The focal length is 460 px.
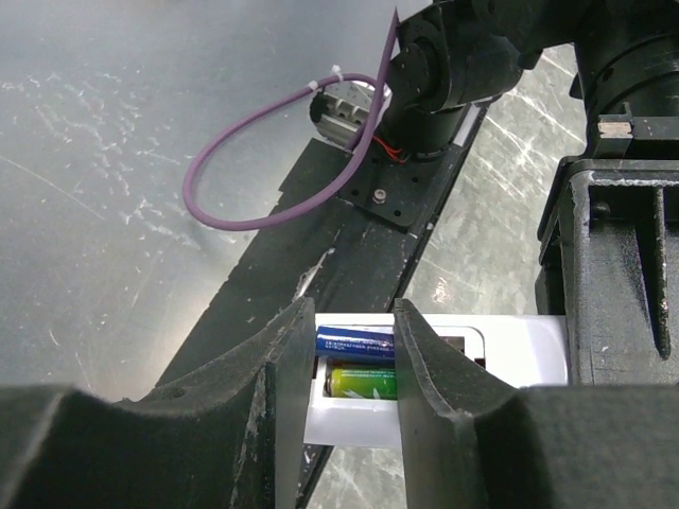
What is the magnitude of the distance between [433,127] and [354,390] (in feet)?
0.929

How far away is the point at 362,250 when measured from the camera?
0.377 meters

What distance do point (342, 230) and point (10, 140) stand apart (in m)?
0.282

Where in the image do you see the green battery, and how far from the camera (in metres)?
(363,382), 0.146 metres

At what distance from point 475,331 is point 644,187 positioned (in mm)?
66

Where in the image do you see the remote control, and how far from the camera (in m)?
(522, 355), 0.138 m

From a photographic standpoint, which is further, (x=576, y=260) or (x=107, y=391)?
(x=107, y=391)

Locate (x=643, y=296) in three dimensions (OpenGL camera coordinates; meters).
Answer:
(0.089, -0.012, -0.128)

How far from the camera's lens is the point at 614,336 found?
12.5cm

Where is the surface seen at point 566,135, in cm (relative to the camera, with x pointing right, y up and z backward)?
(23.7, 12.5, -46.5)

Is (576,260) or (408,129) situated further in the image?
(408,129)

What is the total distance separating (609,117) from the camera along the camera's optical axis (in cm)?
13.5

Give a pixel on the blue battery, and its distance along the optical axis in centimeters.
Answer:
(355, 341), 14.7 centimeters

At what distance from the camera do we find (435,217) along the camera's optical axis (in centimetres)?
40.1

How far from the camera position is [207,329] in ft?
1.097

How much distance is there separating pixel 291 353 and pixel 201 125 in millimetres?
358

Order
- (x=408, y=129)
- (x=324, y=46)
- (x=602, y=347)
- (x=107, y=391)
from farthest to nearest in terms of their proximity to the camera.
(x=324, y=46)
(x=408, y=129)
(x=107, y=391)
(x=602, y=347)

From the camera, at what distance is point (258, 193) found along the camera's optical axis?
390mm

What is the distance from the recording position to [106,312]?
0.335 m

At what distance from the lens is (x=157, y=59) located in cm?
44.6
